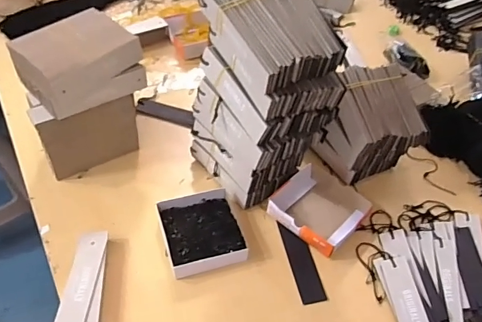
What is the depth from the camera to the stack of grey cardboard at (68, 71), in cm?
54.5
